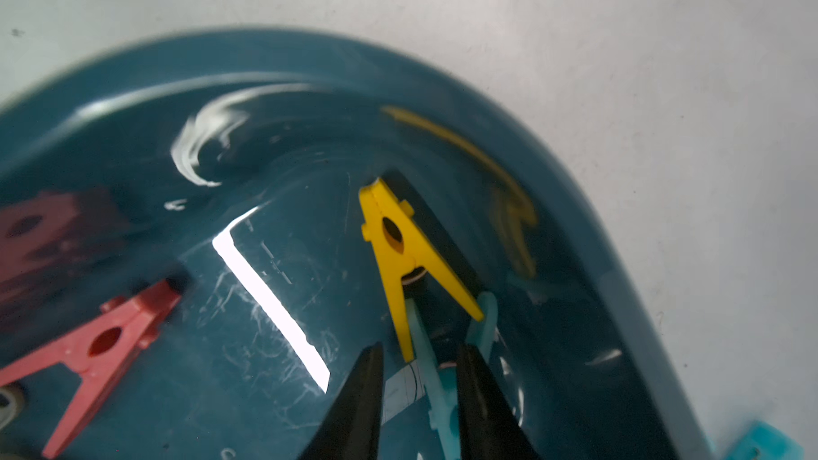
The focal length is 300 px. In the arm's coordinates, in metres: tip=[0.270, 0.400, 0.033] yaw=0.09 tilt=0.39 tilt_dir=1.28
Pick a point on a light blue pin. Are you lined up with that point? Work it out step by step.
Light blue pin: at (439, 393)
Spot straight below the gripper: (421, 347)
Gap right in the image ~ 0.006 m
Gap up in the image ~ -0.015 m
Image right, in the arm's axes = (cos(yaw), sin(yaw)) = (cos(0.09), sin(0.09)) = (0.996, 0.090)
Image up, in the arm's axes = (-sin(yaw), cos(yaw)) = (-0.090, 0.996)
Move = gap right * image right + gap up * image up = 0.006 * (0.996, 0.090) + (-0.015) * (-0.090, 0.996) = (0.007, -0.014) m
New position = tip + move = (0.270, 0.400) + (0.007, -0.014) = (0.277, 0.386) m
Distance to move = sqrt(0.007**2 + (-0.014)**2) = 0.016 m
Lined up (within 0.02 m)? 0.016 < 0.02, so yes
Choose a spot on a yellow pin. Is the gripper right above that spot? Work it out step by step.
Yellow pin: at (402, 254)
Spot straight below the gripper: (421, 347)
Gap right in the image ~ -0.006 m
Gap up in the image ~ 0.031 m
Image right, in the arm's axes = (cos(yaw), sin(yaw)) = (cos(0.09), sin(0.09)) = (0.996, 0.090)
Image up, in the arm's axes = (-sin(yaw), cos(yaw)) = (-0.090, 0.996)
Move = gap right * image right + gap up * image up = -0.006 * (0.996, 0.090) + 0.031 * (-0.090, 0.996) = (-0.009, 0.030) m
New position = tip + move = (0.270, 0.400) + (-0.009, 0.030) = (0.261, 0.430) m
Distance to move = sqrt((-0.009)**2 + 0.030**2) = 0.031 m
Lined up (within 0.02 m)? 0.031 >= 0.02, so no
